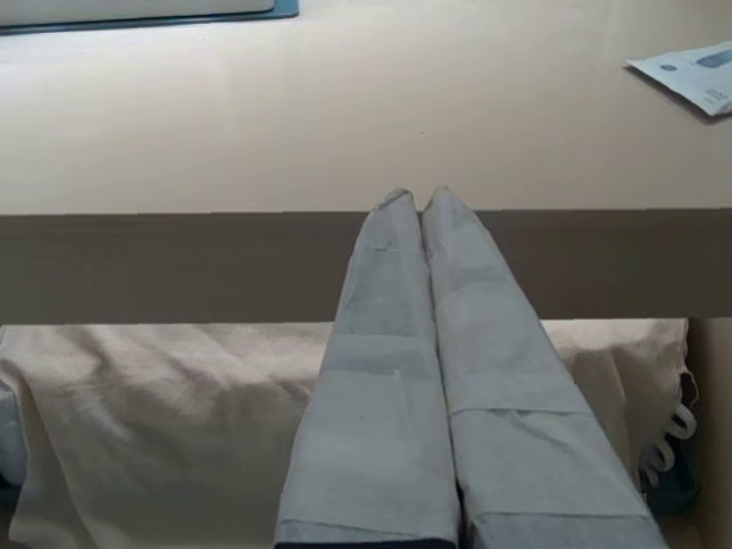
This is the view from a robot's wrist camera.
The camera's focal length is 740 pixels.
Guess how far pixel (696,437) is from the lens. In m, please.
0.796 m

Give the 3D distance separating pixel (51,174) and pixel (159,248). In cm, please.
9.2 cm

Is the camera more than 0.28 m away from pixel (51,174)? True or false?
true

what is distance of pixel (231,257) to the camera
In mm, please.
471 mm

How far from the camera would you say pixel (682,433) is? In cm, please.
78.7 cm

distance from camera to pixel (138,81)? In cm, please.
58.1 cm

